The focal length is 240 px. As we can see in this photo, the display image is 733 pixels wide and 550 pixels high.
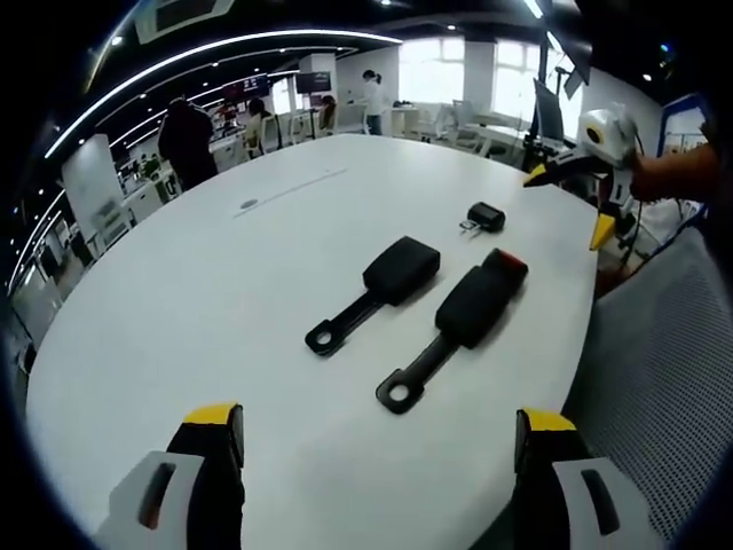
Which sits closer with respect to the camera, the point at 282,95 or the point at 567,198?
the point at 567,198

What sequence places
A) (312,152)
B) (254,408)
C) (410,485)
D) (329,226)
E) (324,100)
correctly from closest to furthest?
(410,485) → (254,408) → (329,226) → (312,152) → (324,100)

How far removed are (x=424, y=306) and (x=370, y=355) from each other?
7.4 centimetres

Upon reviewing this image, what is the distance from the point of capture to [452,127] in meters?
2.885

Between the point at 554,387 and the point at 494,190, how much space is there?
42.0cm

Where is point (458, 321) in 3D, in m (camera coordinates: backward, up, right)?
(-0.198, -0.025, 0.069)

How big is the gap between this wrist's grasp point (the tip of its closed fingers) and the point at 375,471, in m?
0.071

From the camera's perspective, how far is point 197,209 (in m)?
0.448

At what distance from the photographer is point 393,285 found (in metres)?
0.229

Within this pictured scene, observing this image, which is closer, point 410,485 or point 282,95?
point 410,485

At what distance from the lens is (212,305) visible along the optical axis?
0.801 ft

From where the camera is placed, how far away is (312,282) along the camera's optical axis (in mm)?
263

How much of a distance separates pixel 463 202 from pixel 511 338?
278mm

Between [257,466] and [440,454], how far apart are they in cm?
13.9

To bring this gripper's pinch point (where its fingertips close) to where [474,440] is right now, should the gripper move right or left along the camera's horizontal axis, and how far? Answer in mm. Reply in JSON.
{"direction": "right", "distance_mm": 70}

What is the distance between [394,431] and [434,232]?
0.850 feet

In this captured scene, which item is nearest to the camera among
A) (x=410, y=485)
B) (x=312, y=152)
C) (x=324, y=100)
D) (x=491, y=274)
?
(x=410, y=485)

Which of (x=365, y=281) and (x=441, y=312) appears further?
(x=365, y=281)

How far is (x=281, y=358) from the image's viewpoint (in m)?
0.201

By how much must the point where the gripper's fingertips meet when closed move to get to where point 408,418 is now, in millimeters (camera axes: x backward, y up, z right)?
(-49, -37, 20)

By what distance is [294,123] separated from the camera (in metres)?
2.591

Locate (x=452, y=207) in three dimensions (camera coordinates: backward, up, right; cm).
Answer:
(-37.8, 14.0, 12.7)

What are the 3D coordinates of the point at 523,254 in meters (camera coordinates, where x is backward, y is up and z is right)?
(-0.292, 0.051, 0.204)

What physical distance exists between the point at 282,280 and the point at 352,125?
3.907m

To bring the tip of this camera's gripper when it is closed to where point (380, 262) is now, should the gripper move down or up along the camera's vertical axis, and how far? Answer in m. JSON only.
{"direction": "up", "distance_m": 0.087}

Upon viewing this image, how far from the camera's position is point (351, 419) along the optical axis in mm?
165

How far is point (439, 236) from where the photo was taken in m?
0.319
